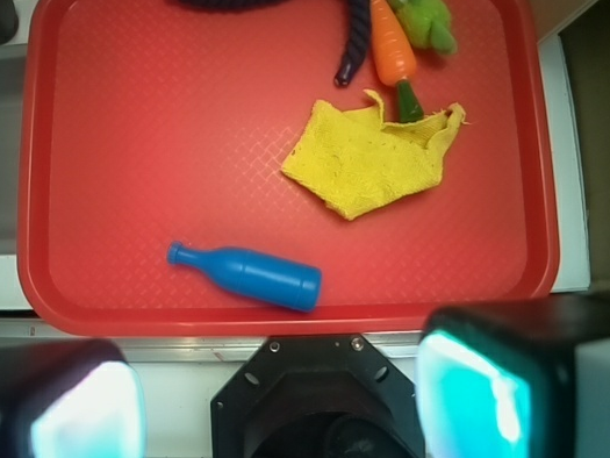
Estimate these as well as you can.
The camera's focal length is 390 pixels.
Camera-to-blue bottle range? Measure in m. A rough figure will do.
About 0.26 m.
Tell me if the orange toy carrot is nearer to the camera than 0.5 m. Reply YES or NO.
YES.
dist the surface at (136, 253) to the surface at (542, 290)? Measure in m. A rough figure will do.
About 0.31 m.
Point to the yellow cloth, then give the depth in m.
(373, 158), 0.27 m
